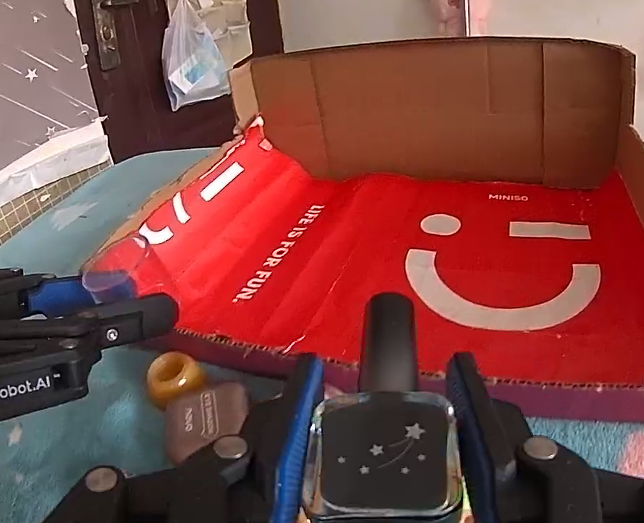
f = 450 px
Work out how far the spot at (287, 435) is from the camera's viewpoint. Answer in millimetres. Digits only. 83
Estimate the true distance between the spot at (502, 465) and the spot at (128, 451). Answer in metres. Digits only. 0.215
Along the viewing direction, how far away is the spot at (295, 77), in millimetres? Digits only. 406
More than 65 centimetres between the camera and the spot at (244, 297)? No.
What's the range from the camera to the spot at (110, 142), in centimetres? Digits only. 101.0
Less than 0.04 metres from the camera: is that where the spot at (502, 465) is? No.
